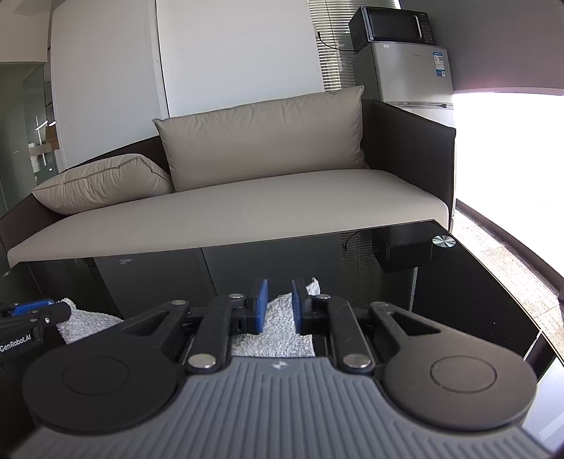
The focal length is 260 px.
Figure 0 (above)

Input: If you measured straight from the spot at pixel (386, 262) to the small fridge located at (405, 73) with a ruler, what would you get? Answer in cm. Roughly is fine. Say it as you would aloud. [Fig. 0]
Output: one hundred twenty-seven centimetres
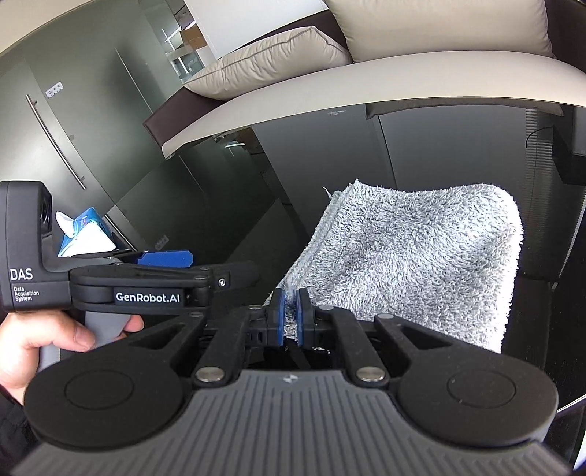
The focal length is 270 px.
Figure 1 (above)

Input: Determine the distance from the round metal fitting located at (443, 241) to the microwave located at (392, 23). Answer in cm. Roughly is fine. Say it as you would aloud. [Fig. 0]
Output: one hundred forty-nine centimetres
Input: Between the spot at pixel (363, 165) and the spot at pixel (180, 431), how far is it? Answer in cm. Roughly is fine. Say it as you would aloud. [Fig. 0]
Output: one hundred twenty-five centimetres
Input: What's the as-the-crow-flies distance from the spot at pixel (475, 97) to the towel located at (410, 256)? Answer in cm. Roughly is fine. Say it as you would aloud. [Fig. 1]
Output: thirty-five centimetres
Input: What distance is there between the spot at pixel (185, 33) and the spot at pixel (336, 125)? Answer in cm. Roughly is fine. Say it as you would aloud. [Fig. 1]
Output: three hundred sixty-five centimetres
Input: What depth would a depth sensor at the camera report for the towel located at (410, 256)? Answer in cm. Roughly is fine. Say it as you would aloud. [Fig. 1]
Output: sixteen centimetres
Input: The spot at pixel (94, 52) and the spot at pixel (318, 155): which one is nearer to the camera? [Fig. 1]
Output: the spot at pixel (318, 155)
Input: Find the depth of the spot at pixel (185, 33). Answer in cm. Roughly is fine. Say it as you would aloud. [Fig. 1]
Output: two hundred seventy centimetres
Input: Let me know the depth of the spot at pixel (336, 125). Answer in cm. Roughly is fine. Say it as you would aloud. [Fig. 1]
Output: forty-two centimetres
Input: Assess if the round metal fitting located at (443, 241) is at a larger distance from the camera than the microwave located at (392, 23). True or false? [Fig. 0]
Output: false
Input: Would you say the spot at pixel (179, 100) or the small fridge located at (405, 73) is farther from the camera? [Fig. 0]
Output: the spot at pixel (179, 100)
